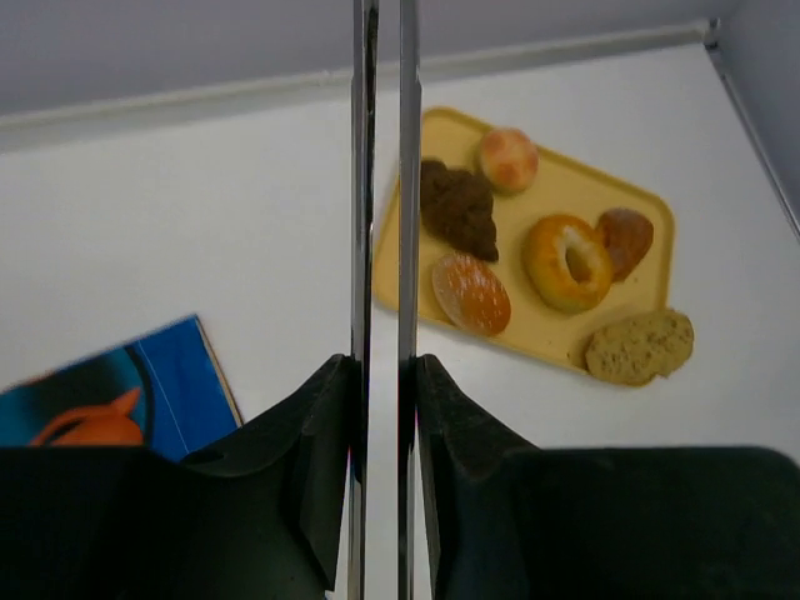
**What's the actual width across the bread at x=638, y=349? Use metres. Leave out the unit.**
0.062

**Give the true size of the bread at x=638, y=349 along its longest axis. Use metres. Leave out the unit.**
0.109

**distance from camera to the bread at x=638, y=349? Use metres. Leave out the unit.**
0.458

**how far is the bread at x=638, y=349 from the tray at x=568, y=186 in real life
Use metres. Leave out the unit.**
0.182

